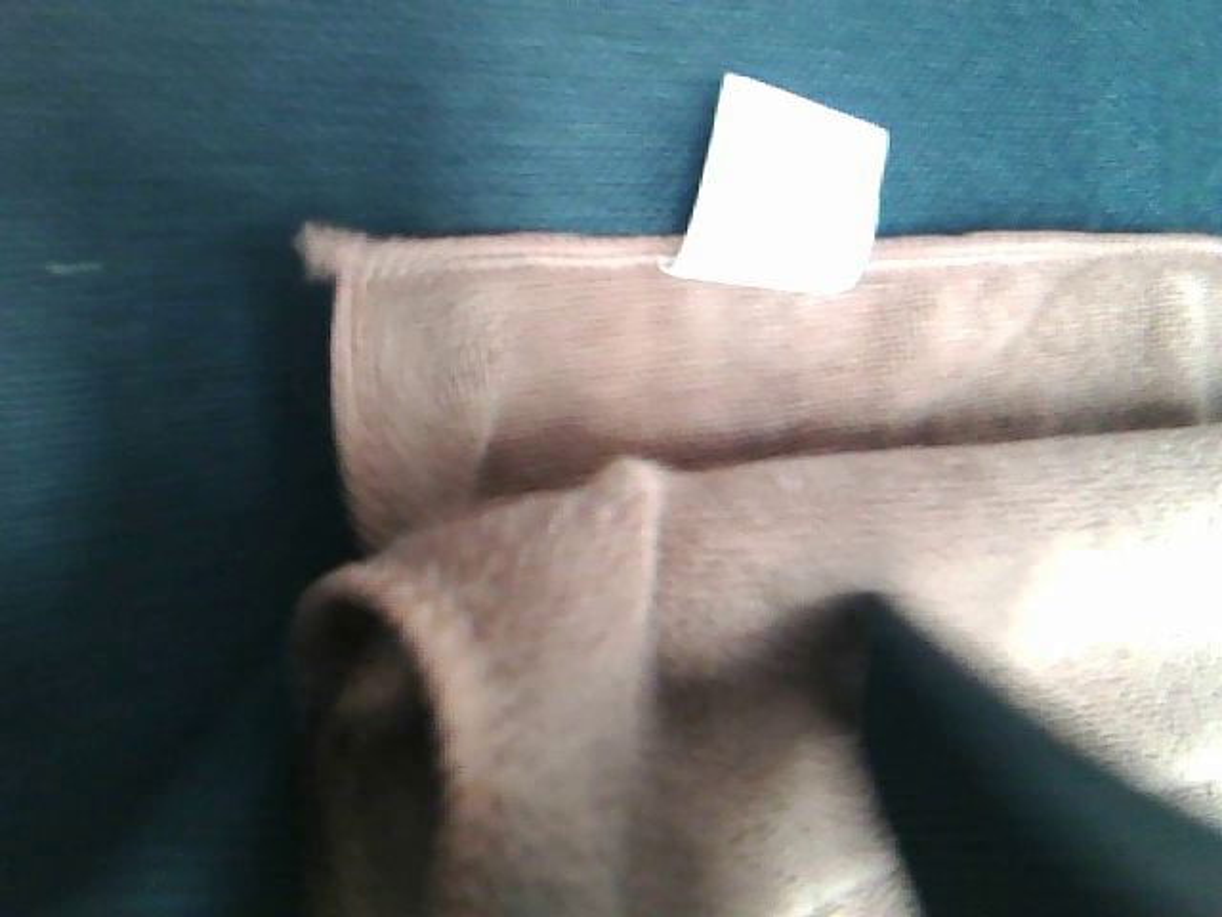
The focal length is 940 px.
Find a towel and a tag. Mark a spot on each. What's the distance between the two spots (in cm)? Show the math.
Towel: at (766, 497), depth ≈ 11.0 cm
Tag: at (781, 182), depth ≈ 14.7 cm
Gap in the image plane ≈ 4.7 cm
Depth gap = 14.7 − 11.0 = 3.7 cm
Total distance = √(gap in the image plane² + depth gap²) = √(4.7² + 3.7²) = 6.0 cm
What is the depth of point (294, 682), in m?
0.093
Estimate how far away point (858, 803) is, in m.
0.107
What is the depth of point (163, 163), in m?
0.111
